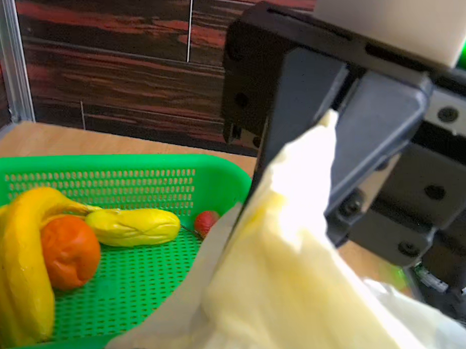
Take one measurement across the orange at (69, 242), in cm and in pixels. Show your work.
True span: about 7.5 cm
Edge pixels: (64, 216), (79, 286)
Apparent span = sqrt((79 - 64)^2 + (286 - 216)^2) = 72 px
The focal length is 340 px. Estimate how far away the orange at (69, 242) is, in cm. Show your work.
Distance from the camera = focal length * true span / apparent span = 340 * 7.5 / 72 = 35.4 cm
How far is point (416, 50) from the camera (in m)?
0.116
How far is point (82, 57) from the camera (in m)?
0.675
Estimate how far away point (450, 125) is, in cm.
11.4
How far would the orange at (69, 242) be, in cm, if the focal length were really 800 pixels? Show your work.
Distance from the camera = focal length * true span / apparent span = 800 * 7.5 / 72 = 83.3 cm
